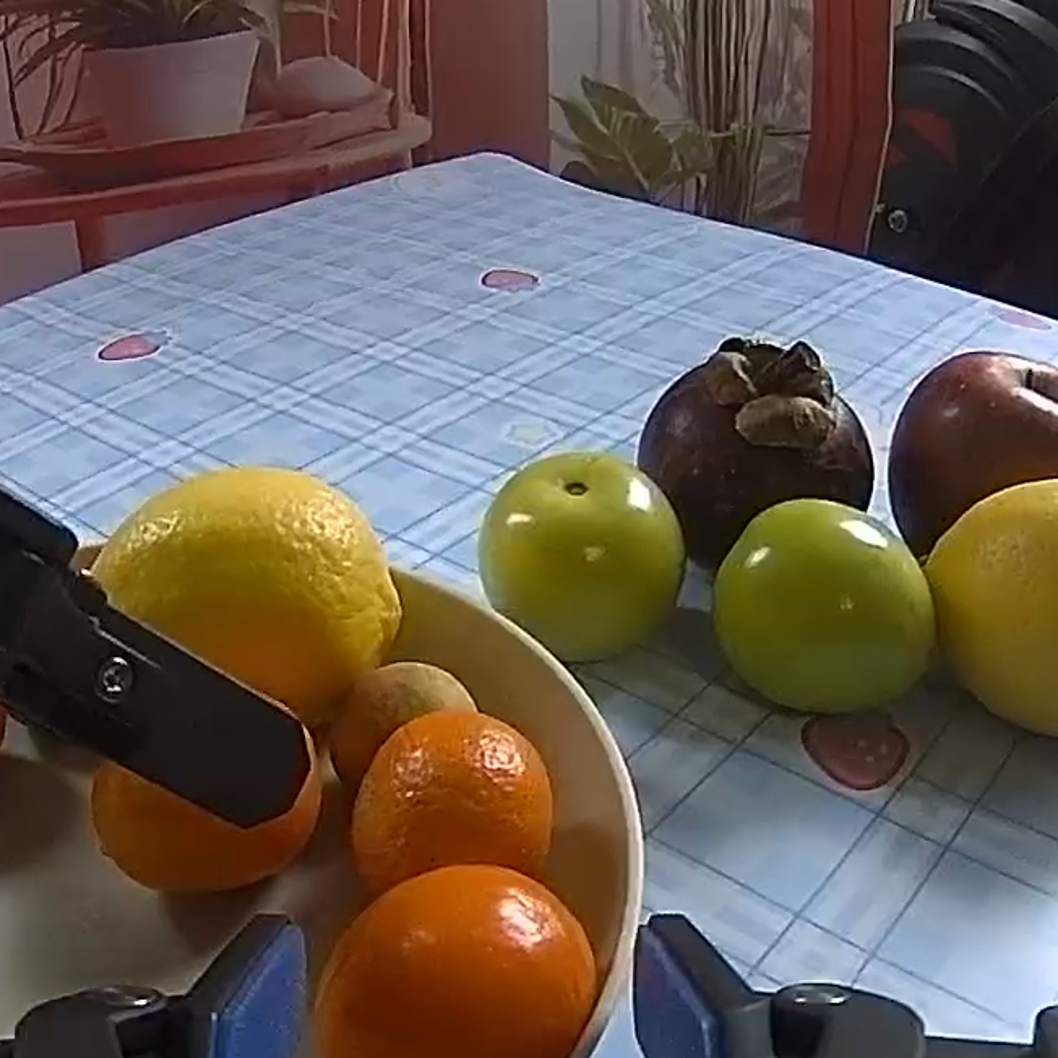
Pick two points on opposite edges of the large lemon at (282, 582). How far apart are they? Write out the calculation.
Actual size ~ 5.5 cm
Edges: (147, 501), (388, 646)
Size in pixels = sqrt((388 - 147)**2 + (646 - 501)**2) = 281 px
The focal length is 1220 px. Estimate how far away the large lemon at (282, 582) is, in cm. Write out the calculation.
Depth = focal length * actual size / size in pixels = 1220 * 5.5 / 281 = 23.9 cm
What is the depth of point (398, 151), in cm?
97.3
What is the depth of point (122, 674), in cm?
15.4
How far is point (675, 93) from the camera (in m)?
1.029
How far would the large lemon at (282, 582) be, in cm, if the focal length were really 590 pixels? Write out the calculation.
Depth = focal length * actual size / size in pixels = 590 * 5.5 / 281 = 11.5 cm
